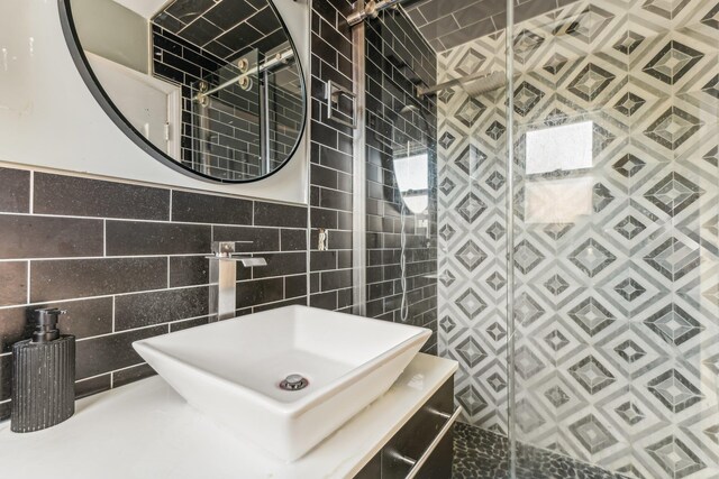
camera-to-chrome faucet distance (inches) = 30.3
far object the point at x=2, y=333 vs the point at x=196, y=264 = point at x=196, y=264
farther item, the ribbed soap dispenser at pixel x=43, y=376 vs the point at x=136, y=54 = point at x=136, y=54
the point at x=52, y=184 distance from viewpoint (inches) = 23.6
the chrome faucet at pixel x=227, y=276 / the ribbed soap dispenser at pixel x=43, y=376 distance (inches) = 12.7
